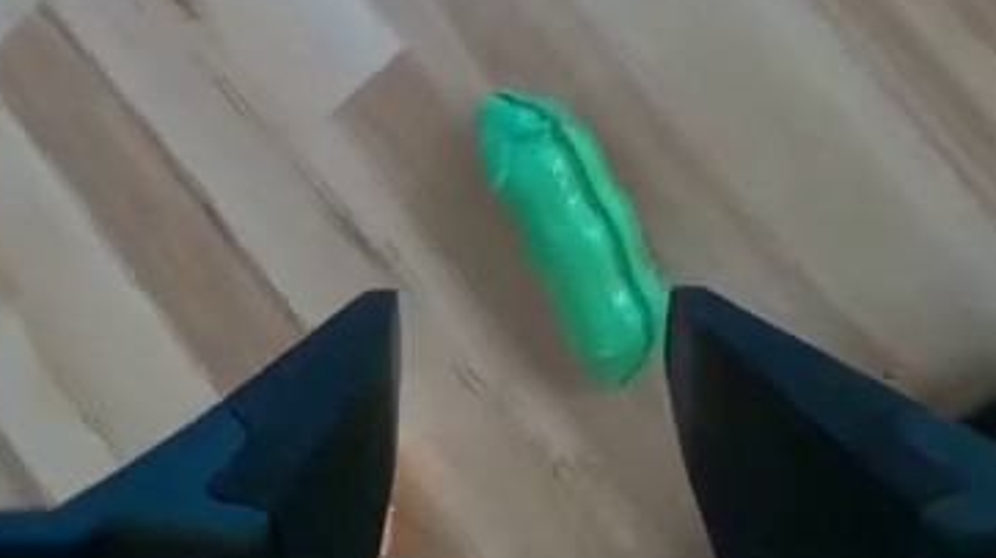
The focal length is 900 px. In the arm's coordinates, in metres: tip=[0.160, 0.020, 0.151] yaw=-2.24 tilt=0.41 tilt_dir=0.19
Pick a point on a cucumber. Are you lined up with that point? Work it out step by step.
Cucumber: pixel (568, 237)
Spot straight below the gripper: (671, 189)
Gap right in the picture ≈ -0.026 m
Gap up in the picture ≈ -0.012 m
Picture right, in the arm's axes = (cos(yaw), sin(yaw)) = (cos(-2.24), sin(-2.24)) = (-0.620, -0.784)
Picture up, in the arm's axes = (-sin(yaw), cos(yaw)) = (0.784, -0.620)
Move = gap right × picture right + gap up × picture up = -0.026 × (-0.620, -0.784) + (-0.012) × (0.784, -0.620) = (0.007, 0.028) m
Target = tip + move = (0.160, 0.020) + (0.007, 0.028) = (0.167, 0.048) m
Distance to move = √(0.007² + 0.028²) = 0.029 m
Lined up (within 0.02 m)? 0.029 ≥ 0.02, so no
